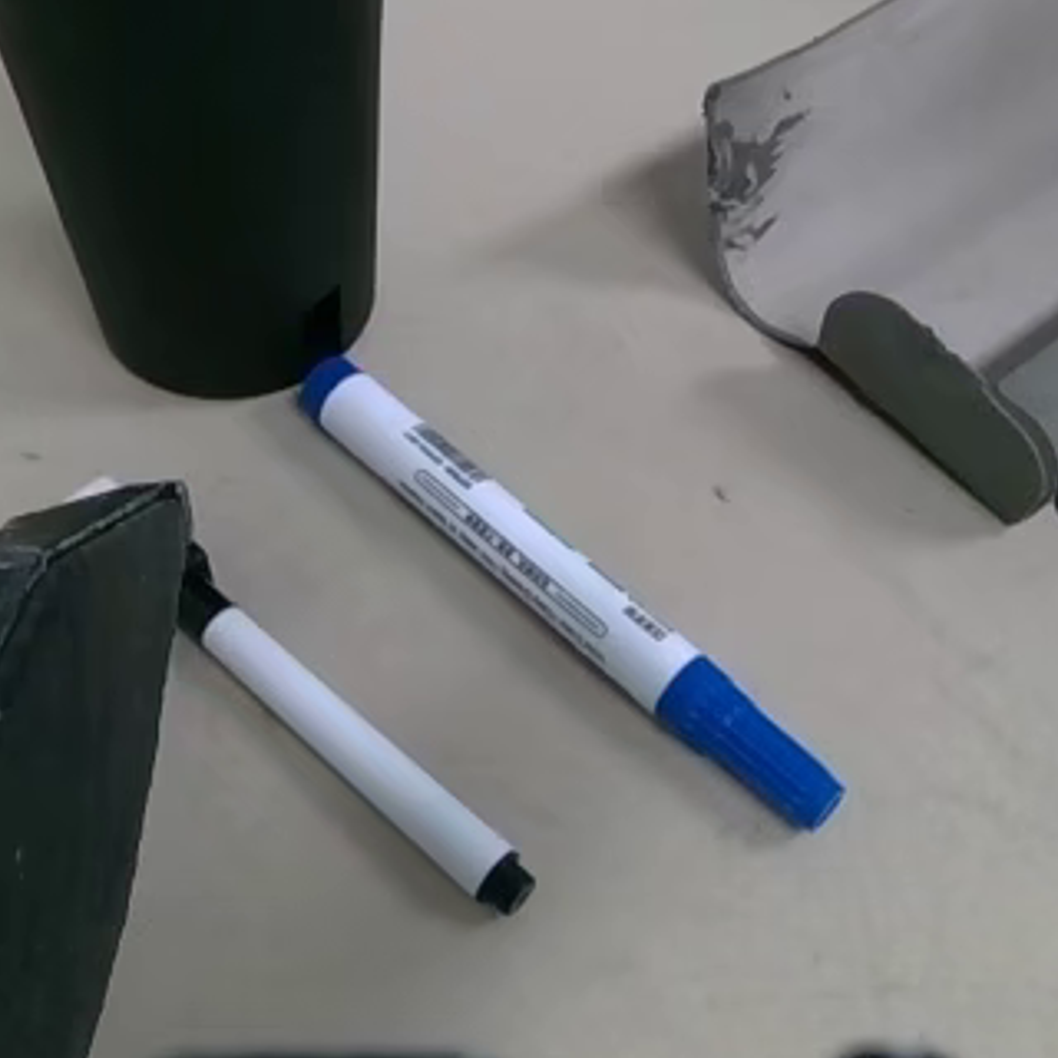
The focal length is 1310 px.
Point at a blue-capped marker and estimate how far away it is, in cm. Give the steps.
Position in the image: (434, 477)
Edge pixels: (309, 375), (831, 812)
Size in pixels = √((831 − 309)² + (812 − 375)²) = 681 px
True size ≈ 12.1 cm
Distance = focal length × true size ÷ size in pixels = 1310 × 12.1 ÷ 681 = 23.3 cm
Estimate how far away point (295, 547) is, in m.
0.236
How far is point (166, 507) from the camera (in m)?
0.103
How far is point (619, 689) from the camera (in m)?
0.220
